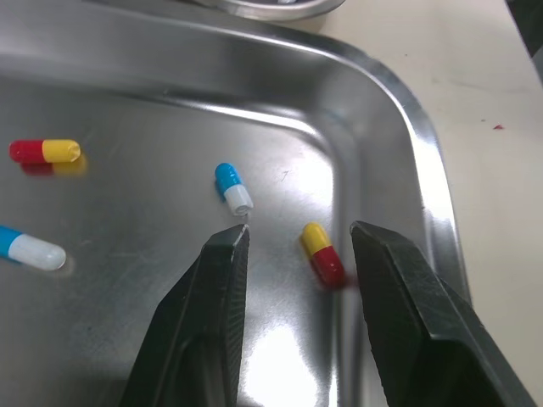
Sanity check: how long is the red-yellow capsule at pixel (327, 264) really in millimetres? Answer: Measured along its longest side, the red-yellow capsule at pixel (327, 264) is about 22 mm.
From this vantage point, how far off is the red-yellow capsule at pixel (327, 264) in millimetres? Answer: The depth of the red-yellow capsule at pixel (327, 264) is 105 mm.
